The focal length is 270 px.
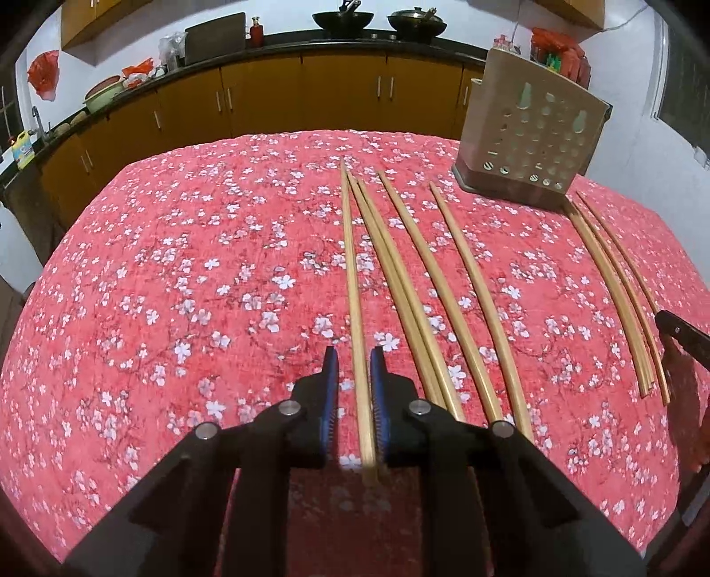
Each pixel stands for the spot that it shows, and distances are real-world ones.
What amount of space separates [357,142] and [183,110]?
1.275 metres

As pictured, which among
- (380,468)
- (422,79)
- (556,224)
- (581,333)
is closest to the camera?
(380,468)

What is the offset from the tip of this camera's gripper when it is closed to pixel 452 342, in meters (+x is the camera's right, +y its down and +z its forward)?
(0.052, -0.007, 0.006)

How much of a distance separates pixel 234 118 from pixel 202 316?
1.320 m

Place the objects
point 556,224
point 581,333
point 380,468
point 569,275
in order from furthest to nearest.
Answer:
point 556,224, point 569,275, point 581,333, point 380,468

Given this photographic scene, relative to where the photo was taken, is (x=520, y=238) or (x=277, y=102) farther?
(x=277, y=102)

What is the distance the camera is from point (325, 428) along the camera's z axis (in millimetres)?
67

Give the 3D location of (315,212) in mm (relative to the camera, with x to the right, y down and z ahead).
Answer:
(-29, -58, 200)

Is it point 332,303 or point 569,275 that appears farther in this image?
point 569,275

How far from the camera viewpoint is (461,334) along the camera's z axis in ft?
0.447

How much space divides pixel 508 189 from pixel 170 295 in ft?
0.979

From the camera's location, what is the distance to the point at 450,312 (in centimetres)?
14.5

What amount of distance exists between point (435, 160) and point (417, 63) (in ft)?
3.605

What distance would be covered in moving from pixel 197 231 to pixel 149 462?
0.167 metres

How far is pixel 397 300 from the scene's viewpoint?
0.151 metres

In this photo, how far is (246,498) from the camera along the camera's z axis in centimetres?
4.1

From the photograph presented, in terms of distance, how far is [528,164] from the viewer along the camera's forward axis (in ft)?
0.649

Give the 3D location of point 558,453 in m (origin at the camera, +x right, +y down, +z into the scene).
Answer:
(0.107, 0.086, 0.093)

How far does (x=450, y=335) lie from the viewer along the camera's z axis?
139 mm

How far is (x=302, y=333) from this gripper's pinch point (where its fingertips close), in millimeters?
30

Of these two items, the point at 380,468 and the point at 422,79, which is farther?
the point at 422,79

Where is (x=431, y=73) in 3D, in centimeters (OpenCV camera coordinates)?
(36.1, -100.1, 93.1)

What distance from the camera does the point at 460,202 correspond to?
22.0 cm

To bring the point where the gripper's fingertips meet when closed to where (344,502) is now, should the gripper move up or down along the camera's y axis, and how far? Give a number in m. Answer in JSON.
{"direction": "down", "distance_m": 0.053}

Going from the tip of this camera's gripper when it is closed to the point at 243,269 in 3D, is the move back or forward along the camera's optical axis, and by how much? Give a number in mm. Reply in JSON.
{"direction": "forward", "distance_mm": 32}

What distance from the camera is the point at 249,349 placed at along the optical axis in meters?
0.130

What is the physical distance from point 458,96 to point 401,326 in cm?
139.0
